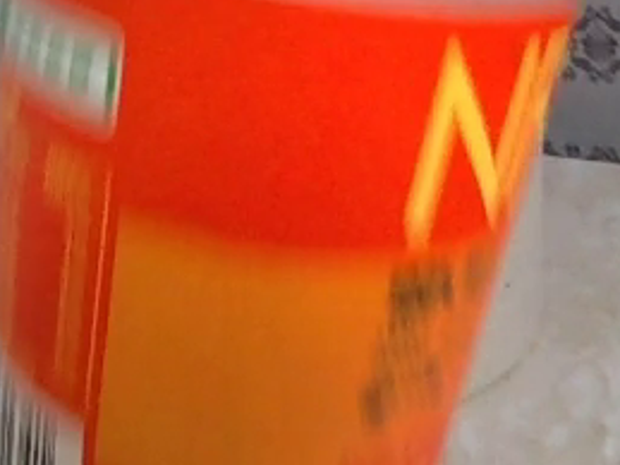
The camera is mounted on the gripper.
how far is the spot at pixel (558, 348) from the spot at pixel (556, 408) in real life
Report lengths in cm. Roughly is fine.
5
In this picture, how far from the camera is the spot at pixel (479, 360)? Report lengths in cm. Roughly is fine.
59
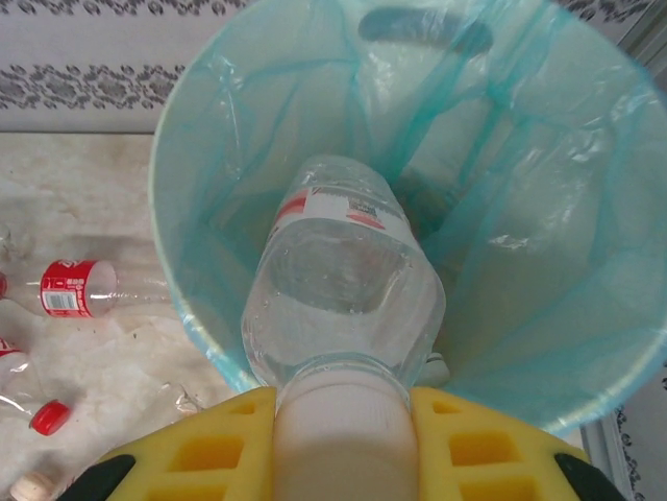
how far is the spot at pixel (30, 387) from the spot at pixel (415, 185) in real life
Report lengths in cm. Roughly is fine.
46
In this picture, how far from the camera is the spot at pixel (415, 185)? Report lengths in cm. Roughly is fine.
39
